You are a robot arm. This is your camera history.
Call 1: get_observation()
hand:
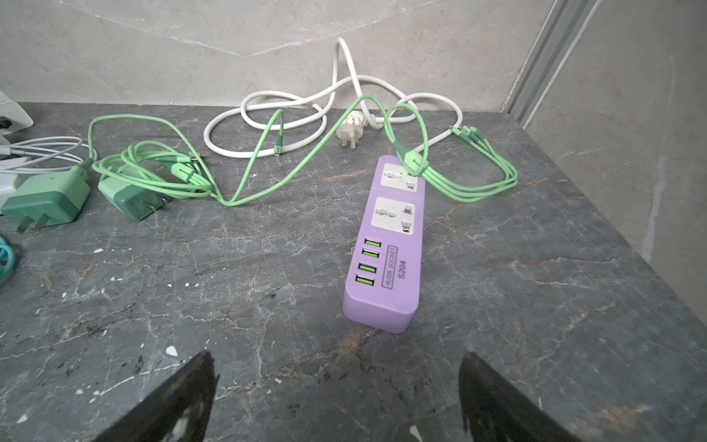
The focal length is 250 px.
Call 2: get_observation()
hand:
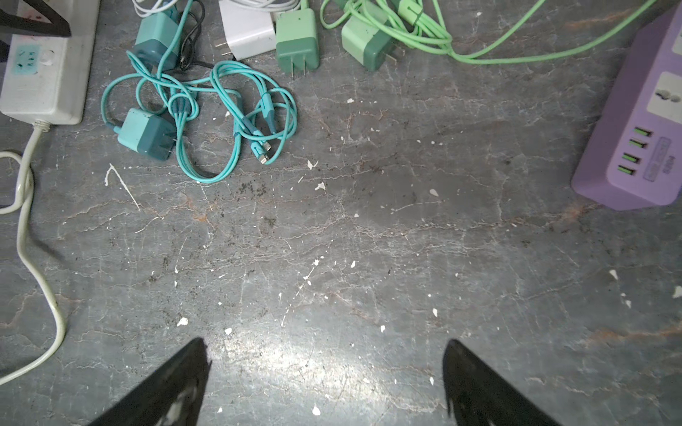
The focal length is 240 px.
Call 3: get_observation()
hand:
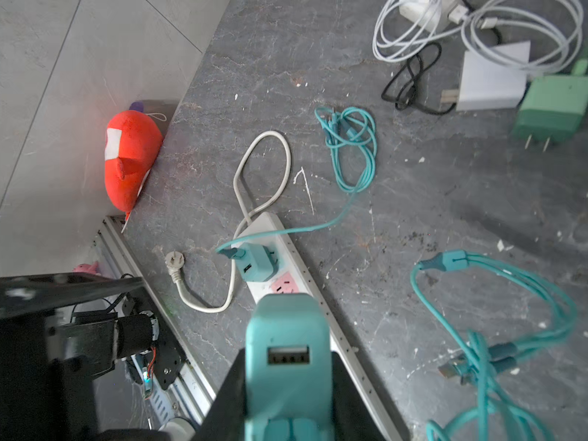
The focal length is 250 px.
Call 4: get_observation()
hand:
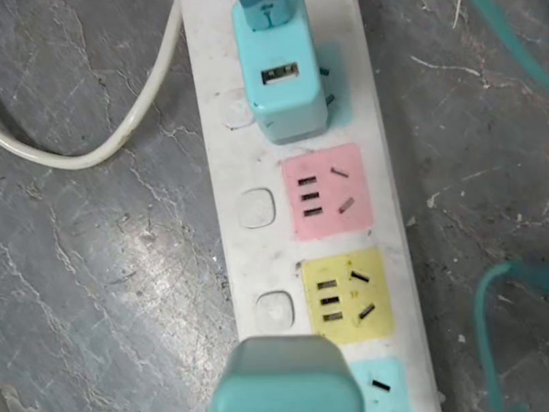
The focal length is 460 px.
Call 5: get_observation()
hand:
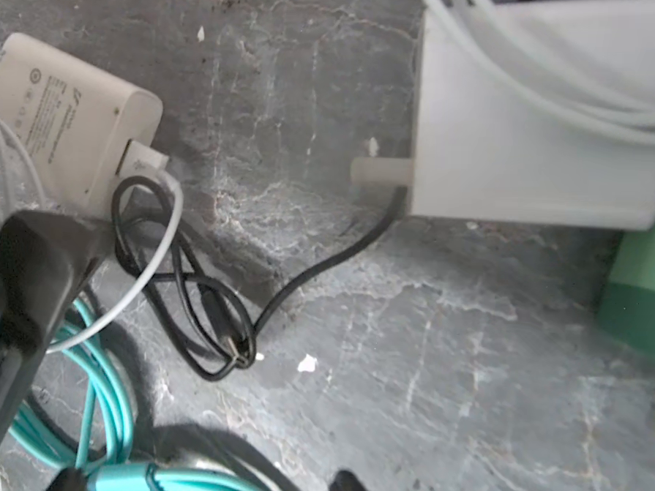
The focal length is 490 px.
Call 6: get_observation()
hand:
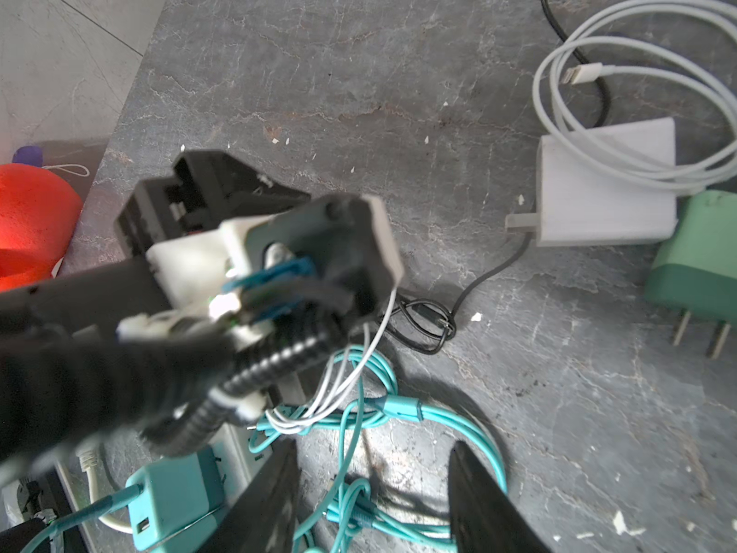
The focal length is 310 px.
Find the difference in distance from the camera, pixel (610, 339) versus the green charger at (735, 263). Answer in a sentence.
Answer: The depth gap between the green charger at (735, 263) and the farther pixel (610, 339) is 1.4 inches.
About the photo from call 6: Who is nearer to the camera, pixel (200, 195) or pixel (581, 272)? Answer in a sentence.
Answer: The nearer to the camera, of pixel (200, 195) and pixel (581, 272), is pixel (200, 195).
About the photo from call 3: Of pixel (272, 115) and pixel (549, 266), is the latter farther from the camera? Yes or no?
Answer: No.
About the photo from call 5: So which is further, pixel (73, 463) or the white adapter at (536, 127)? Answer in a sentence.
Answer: Between pixel (73, 463) and the white adapter at (536, 127), the object deeper in the scene is pixel (73, 463).
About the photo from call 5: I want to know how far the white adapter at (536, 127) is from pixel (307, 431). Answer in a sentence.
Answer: The actual distance between the white adapter at (536, 127) and pixel (307, 431) is close to 4.2 inches.
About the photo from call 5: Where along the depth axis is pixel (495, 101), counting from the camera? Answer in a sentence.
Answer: Pixel (495, 101) lies at roughly 5.0 inches from the camera.
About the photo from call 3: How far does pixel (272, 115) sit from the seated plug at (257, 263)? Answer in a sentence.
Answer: Between the seated plug at (257, 263) and pixel (272, 115), the distance is 9.3 inches.
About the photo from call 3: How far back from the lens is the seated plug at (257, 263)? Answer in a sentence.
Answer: The distance from the camera to the seated plug at (257, 263) comes out to 11.2 inches.
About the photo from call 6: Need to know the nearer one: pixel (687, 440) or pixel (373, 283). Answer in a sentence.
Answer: Depth-wise, of pixel (687, 440) and pixel (373, 283), the nearer is pixel (373, 283).
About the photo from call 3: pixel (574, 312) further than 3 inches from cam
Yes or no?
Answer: Yes.
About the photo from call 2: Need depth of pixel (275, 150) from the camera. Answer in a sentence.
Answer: Pixel (275, 150) has a depth from the camera of 10.1 inches.
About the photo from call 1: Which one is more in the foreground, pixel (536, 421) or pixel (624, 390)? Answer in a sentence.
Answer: Comparing pixel (536, 421) and pixel (624, 390), the smaller distance from the camera belongs to pixel (536, 421).
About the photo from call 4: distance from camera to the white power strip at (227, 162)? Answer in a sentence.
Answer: Looking through the camera, the white power strip at (227, 162) is about 7.8 inches away.
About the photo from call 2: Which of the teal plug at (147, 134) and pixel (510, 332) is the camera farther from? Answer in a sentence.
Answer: Out of the teal plug at (147, 134) and pixel (510, 332), the one further from the camera is the teal plug at (147, 134).
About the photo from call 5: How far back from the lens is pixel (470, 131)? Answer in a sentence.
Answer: In camera coordinates, pixel (470, 131) has a depth of 5.1 inches.
